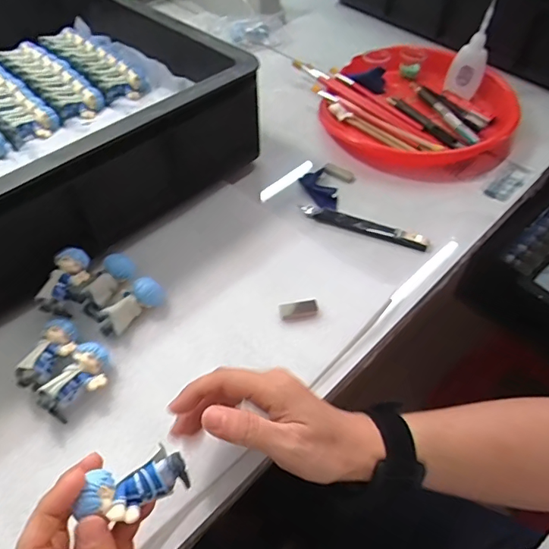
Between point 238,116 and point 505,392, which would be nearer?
point 238,116

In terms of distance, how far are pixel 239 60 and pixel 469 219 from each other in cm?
29.5

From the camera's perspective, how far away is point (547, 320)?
2.097 ft

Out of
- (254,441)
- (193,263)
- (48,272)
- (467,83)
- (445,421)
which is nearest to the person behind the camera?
(254,441)

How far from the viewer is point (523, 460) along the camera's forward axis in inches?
12.64

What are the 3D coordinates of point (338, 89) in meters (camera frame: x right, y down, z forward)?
(0.087, -0.253, 0.640)

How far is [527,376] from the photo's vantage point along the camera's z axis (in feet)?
2.309

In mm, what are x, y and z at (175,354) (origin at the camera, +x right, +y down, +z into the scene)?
(-86, 69, 408)

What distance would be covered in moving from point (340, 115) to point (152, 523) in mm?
499

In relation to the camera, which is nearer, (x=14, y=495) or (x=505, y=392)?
(x=14, y=495)

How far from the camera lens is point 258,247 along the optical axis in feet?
1.606

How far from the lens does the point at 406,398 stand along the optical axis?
2.698 ft

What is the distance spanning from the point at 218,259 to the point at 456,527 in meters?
0.338

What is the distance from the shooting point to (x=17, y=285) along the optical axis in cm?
40.7

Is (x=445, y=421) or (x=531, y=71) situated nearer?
(x=445, y=421)

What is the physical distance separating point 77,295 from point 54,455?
0.135 metres

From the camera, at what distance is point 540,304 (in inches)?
24.95

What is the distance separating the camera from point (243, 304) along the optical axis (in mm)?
442

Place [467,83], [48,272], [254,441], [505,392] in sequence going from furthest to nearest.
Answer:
[505,392]
[467,83]
[48,272]
[254,441]

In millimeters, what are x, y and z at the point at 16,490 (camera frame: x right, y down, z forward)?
(-185, 155, 338)

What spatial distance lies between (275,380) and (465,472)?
14.5 cm

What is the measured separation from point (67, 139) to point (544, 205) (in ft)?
2.338

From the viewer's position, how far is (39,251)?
1.341 ft
